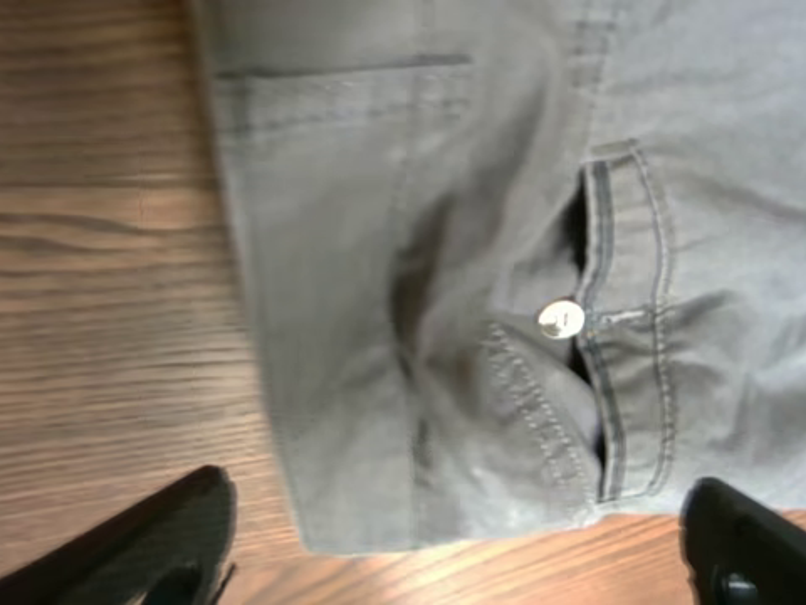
Prompt: What move do the gripper fingers need, in their own frame, to reach the grey cloth at x=768, y=126?
Response: Right by 9.9cm, up by 4.7cm, forward by 11.0cm

